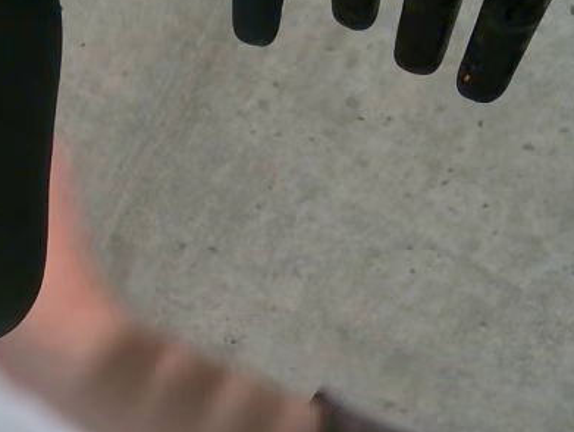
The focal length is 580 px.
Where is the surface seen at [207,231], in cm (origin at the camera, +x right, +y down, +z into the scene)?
(-10.0, 1.9, 72.0)

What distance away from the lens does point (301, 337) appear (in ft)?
2.33

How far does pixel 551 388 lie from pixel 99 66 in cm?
66.6

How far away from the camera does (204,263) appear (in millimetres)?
723

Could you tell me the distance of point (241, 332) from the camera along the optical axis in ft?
2.37

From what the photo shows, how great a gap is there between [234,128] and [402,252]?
250mm

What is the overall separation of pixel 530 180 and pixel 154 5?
19.31 inches

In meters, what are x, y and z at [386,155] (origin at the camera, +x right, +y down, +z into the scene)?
(0.115, -0.071, 0.685)

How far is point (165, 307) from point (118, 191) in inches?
6.33

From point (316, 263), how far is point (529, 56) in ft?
1.08

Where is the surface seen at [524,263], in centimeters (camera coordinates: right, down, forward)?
(26.7, 5.4, 67.0)

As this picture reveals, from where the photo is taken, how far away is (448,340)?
2.258ft

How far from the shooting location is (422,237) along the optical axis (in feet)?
2.25

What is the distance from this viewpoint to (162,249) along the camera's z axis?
0.73m

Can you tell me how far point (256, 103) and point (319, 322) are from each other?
0.906 ft

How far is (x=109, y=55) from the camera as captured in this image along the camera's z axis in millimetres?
723

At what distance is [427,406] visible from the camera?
696 millimetres

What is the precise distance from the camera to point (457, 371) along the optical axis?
0.69 m
